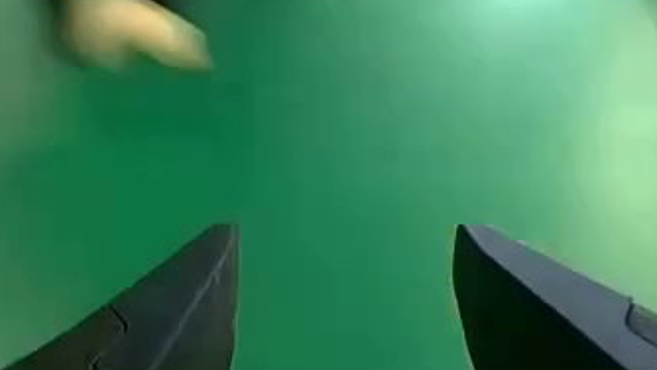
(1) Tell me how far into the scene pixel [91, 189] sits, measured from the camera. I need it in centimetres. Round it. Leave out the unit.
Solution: 19
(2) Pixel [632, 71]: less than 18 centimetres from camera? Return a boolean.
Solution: false
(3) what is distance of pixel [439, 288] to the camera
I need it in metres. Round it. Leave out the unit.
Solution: 0.21
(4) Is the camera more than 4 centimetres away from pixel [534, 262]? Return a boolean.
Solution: true
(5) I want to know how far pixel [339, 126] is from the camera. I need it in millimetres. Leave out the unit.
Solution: 233
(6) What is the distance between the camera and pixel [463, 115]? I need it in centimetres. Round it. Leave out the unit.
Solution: 26
